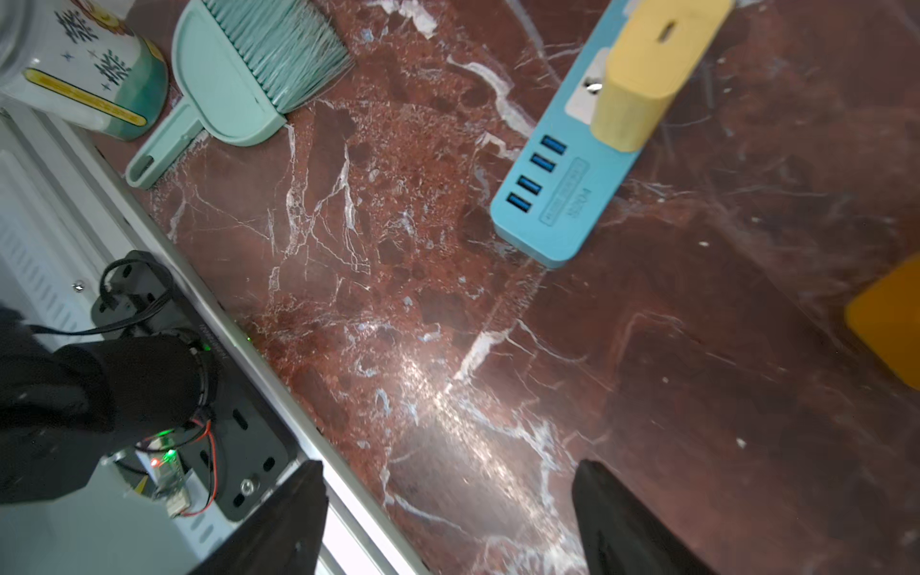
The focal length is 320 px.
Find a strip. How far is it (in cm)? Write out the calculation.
Position in the image: (548, 200)
Endpoints: (561, 83), (648, 138)
Size in pixels = √((648 - 561)² + (138 - 83)²) = 103 px
Real size ≈ 5.1 cm
Depth = focal length × real size / size in pixels = 320 × 5.1 / 103 = 15.8 cm
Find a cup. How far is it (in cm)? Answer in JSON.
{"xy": [85, 69], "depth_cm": 21.4}
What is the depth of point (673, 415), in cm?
17.4
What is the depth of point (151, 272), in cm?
24.3
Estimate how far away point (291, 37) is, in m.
0.221
